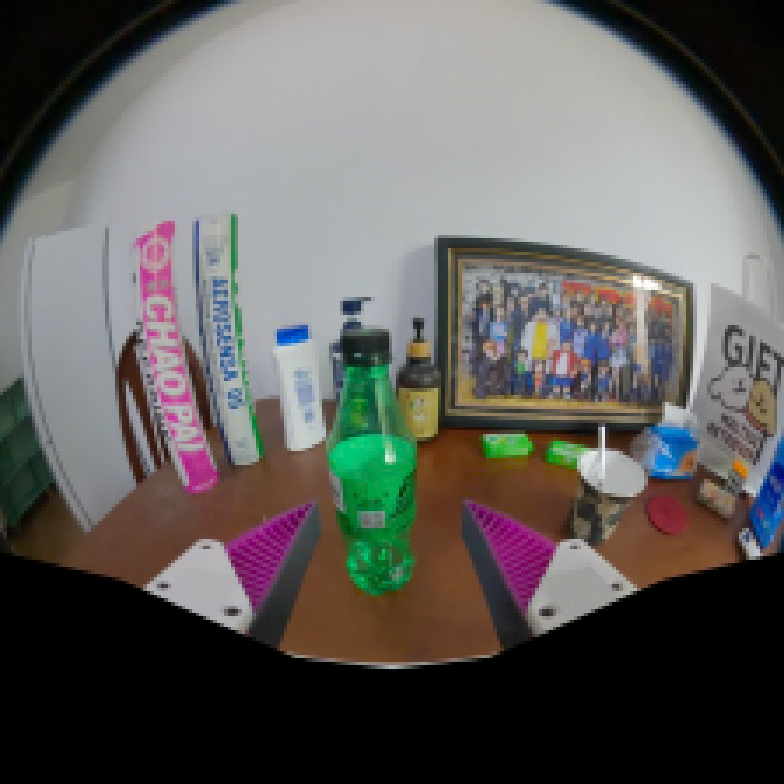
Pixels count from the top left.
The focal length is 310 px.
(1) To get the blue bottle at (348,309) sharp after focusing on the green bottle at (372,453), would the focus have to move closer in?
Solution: no
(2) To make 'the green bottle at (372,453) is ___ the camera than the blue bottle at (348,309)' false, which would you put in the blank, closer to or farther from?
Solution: farther from
